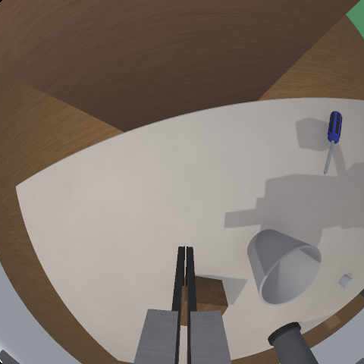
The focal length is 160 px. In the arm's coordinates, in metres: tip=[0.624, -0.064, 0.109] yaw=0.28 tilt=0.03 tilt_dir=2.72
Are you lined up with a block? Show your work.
Block: at (205, 297)
Where the gripper would land: (187, 225)
Gap right in the picture ≈ 0.026 m
Gap up in the picture ≈ -0.087 m
Picture right, in the arm's axes = (cos(yaw), sin(yaw)) = (cos(0.28), sin(0.28)) = (0.961, 0.276)
Picture up, in the arm's axes = (-sin(yaw), cos(yaw)) = (-0.276, 0.961)
Move = gap right · picture right + gap up · picture up = 0.026 · (0.961, 0.276) + (-0.087) · (-0.276, 0.961) = (0.049, -0.076) m
Goal = tip + move = (0.624, -0.064) + (0.049, -0.076) = (0.673, -0.140) m
Distance to move = √(0.049² + (-0.076)²) = 0.090 m
Lined up (within 0.02 m)? 0.090 ≥ 0.02, so no
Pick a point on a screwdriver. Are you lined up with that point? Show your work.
Screwdriver: at (333, 134)
Where the gripper would land: (187, 225)
Gap right in the picture ≈ 0.227 m
Gap up in the picture ≈ 0.135 m
Picture right, in the arm's axes = (cos(yaw), sin(yaw)) = (cos(0.28), sin(0.28)) = (0.961, 0.276)
Picture up, in the arm's axes = (-sin(yaw), cos(yaw)) = (-0.276, 0.961)
Move = gap right · picture right + gap up · picture up = 0.227 · (0.961, 0.276) + 0.135 · (-0.276, 0.961) = (0.181, 0.192) m
Goal = tip + move = (0.624, -0.064) + (0.181, 0.192) = (0.805, 0.128) m
Distance to move = √(0.181² + 0.192²) = 0.264 m
Lined up (within 0.02 m)? 0.264 ≥ 0.02, so no
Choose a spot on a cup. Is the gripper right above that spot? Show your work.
Cup: at (286, 271)
Where the gripper would land: (187, 225)
Gap right in the picture ≈ 0.138 m
Gap up in the picture ≈ -0.060 m
Picture right, in the arm's axes = (cos(yaw), sin(yaw)) = (cos(0.28), sin(0.28)) = (0.961, 0.276)
Picture up, in the arm's axes = (-sin(yaw), cos(yaw)) = (-0.276, 0.961)
Move = gap right · picture right + gap up · picture up = 0.138 · (0.961, 0.276) + (-0.060) · (-0.276, 0.961) = (0.149, -0.020) m
Goal = tip + move = (0.624, -0.064) + (0.149, -0.020) = (0.773, -0.084) m
Distance to move = √(0.149² + (-0.020)²) = 0.150 m
Lined up (within 0.02 m)? 0.150 ≥ 0.02, so no
